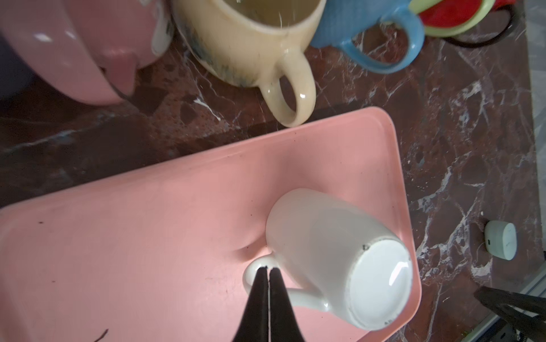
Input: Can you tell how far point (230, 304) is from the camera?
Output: approximately 18.8 cm
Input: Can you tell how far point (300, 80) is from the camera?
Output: approximately 12.4 cm
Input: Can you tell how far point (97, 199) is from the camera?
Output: approximately 15.0 cm
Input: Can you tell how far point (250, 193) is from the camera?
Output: approximately 19.0 cm
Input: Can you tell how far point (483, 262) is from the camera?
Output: approximately 33.5 cm
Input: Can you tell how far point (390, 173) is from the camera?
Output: approximately 25.0 cm
